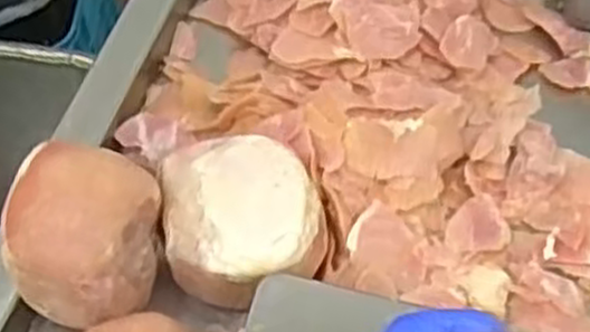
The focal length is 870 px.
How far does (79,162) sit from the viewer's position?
1.823ft

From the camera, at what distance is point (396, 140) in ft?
2.142

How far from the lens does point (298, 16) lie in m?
0.732

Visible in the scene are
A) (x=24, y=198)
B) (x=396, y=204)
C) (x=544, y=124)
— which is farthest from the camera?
(x=544, y=124)

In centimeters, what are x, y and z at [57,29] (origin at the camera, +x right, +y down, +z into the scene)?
(-43.5, -25.0, 155.4)

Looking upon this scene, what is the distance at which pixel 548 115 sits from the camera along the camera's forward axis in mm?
725

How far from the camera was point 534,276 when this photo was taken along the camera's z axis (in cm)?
63.1

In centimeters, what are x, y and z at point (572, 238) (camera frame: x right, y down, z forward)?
(19.8, 5.2, 63.8)

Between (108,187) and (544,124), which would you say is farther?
(544,124)

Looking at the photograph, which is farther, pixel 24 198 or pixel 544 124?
pixel 544 124

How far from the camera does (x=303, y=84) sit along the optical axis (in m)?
0.702

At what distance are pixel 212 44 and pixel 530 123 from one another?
0.279 m

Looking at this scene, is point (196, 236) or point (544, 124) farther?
point (544, 124)

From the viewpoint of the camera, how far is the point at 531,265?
63.9 cm

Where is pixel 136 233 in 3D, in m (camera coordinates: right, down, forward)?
(-0.103, 0.044, 0.559)

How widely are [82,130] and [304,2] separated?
0.707 feet

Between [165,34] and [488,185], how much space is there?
0.298 metres

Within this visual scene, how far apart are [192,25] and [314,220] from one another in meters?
0.268

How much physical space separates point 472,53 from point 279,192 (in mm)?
223

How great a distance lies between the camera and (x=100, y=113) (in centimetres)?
67.3

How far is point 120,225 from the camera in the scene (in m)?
0.532

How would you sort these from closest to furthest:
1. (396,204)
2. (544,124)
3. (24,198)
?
(24,198) → (396,204) → (544,124)

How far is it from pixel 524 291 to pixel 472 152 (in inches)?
4.59
